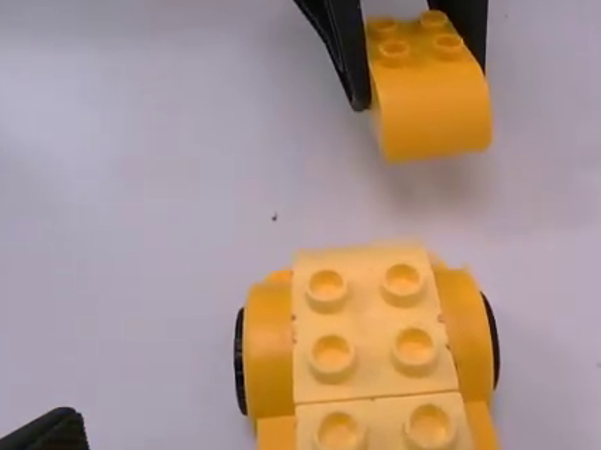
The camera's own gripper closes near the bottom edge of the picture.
the black wheel at 239,321 fingertip range: 5 cm
the studded yellow block at 429,86 sideways distance from gripper: 2 cm to the right
gripper advance needed to reach the studded yellow block at 429,86: 9 cm
